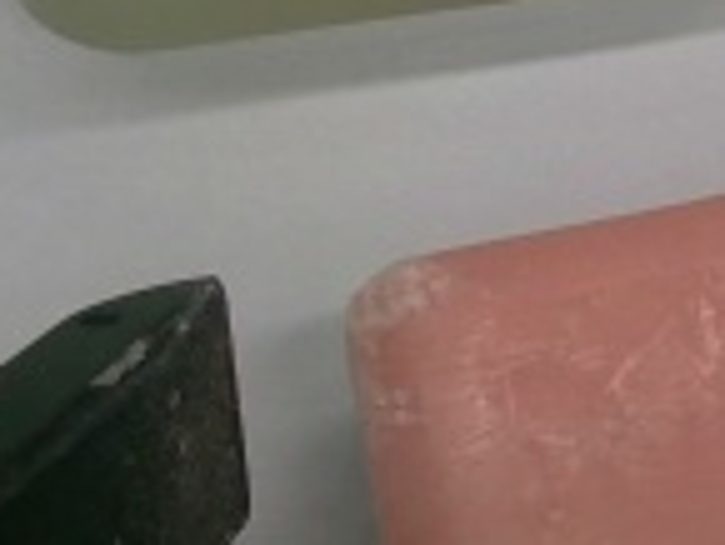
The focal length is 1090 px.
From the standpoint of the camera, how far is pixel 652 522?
9.0 cm

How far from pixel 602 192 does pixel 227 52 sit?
0.057 metres

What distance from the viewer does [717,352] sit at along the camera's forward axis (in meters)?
0.096

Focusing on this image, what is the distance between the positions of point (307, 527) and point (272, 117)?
0.057m

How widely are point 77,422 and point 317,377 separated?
6.0 cm

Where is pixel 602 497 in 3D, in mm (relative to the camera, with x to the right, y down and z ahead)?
(21, 20, 92)

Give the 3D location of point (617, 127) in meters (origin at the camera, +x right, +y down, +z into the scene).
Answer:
(0.035, -0.020, 0.146)

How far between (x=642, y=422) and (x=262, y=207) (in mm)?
68

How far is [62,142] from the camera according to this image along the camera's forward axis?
0.515 ft

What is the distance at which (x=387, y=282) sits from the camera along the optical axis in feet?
0.352

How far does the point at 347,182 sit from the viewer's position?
0.484 ft

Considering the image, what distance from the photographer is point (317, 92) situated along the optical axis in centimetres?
15.5

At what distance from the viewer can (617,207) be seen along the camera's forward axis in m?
0.140

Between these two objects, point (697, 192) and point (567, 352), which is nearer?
point (567, 352)

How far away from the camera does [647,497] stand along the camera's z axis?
0.091 meters

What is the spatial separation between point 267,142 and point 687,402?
0.077 metres

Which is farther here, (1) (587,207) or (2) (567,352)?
(1) (587,207)

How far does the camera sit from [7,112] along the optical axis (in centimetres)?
16.1

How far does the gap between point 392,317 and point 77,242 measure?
5.9cm

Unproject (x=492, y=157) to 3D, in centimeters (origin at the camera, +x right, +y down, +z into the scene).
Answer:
(1.8, -1.6, 14.6)
